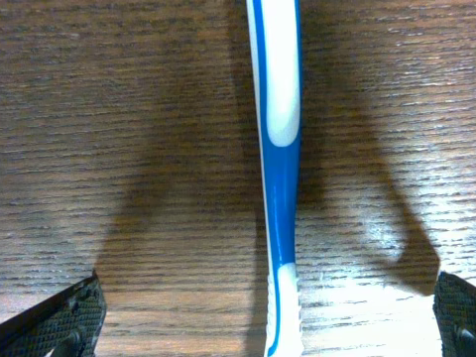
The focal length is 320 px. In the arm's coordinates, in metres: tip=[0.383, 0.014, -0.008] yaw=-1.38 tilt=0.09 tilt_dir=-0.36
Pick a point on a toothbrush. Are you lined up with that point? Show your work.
Toothbrush: pixel (273, 14)
Going straight down, the gripper lands at: (256, 287)
Error right in the image ≈ 0.002 m
Error up in the image ≈ 0.074 m
Image right, in the arm's axes = (cos(yaw), sin(yaw)) = (cos(-1.38), sin(-1.38)) = (0.190, -0.982)
Image up, in the arm's axes = (-sin(yaw), cos(yaw)) = (0.982, 0.190)
Move = error right * image right + error up * image up = 0.002 * (0.190, -0.982) + 0.074 * (0.982, 0.190) = (0.073, 0.012) m
New position = tip + move = (0.383, 0.014) + (0.073, 0.012) = (0.456, 0.026) m
Distance to move = sqrt(0.073^2 + 0.012^2) = 0.074 m
Lined up (within 0.02 m)? 0.074 >= 0.02, so no
